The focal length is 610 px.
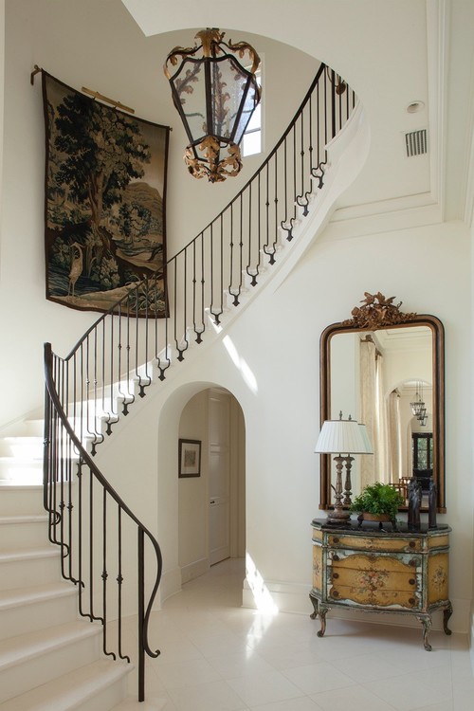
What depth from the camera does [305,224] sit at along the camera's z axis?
6113mm

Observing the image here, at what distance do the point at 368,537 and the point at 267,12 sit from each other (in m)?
3.92

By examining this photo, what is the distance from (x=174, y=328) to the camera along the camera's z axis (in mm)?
8258

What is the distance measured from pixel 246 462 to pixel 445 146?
3.54 m

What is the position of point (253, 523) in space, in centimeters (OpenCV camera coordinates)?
(17, 170, 616)

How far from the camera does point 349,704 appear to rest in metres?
3.83

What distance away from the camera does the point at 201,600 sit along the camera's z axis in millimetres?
6344

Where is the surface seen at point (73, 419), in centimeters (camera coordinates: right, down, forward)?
(-172, 67, 642)

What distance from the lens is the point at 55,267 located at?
24.3 feet

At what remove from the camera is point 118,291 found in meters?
8.02

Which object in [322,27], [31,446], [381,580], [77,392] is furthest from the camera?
[77,392]

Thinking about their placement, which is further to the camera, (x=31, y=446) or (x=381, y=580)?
(x=31, y=446)

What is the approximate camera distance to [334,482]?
19.1ft

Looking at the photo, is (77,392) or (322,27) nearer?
(322,27)

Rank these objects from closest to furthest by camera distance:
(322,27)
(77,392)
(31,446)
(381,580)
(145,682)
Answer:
(322,27), (145,682), (381,580), (31,446), (77,392)

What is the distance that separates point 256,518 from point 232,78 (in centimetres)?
434

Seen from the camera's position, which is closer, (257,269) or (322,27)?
(322,27)

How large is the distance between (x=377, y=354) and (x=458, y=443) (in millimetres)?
1074

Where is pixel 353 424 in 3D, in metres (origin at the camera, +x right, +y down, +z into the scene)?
(1.03, 0.61, 5.39)

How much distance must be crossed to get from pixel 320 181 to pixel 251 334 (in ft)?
5.47

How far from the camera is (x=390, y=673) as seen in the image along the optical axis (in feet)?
14.2

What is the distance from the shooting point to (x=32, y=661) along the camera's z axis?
10.9 ft

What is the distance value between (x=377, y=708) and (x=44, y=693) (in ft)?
6.59
